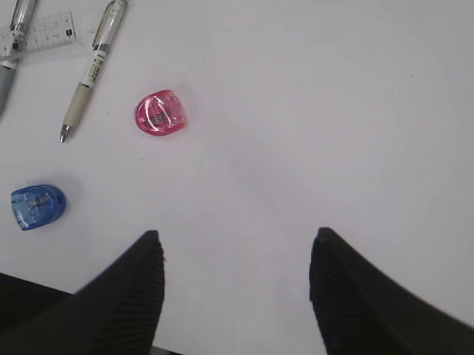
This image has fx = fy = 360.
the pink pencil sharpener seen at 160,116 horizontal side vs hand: Left
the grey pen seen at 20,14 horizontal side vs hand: Left
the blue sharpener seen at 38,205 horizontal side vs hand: Left
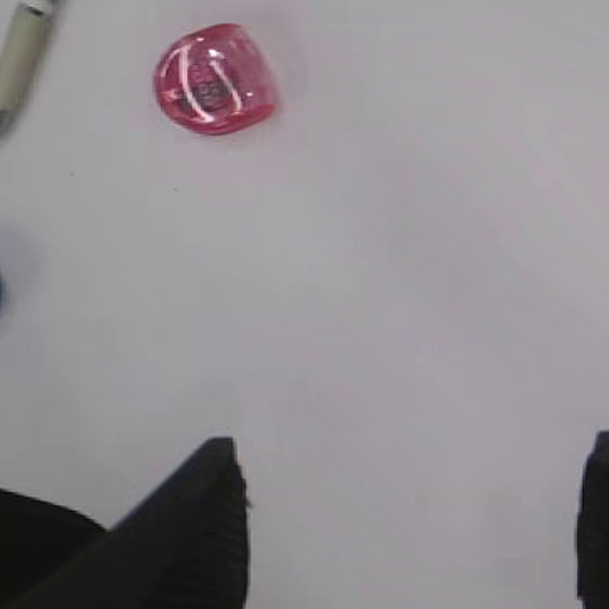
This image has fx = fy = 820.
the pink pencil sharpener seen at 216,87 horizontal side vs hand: Left
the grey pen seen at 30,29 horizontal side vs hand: Left
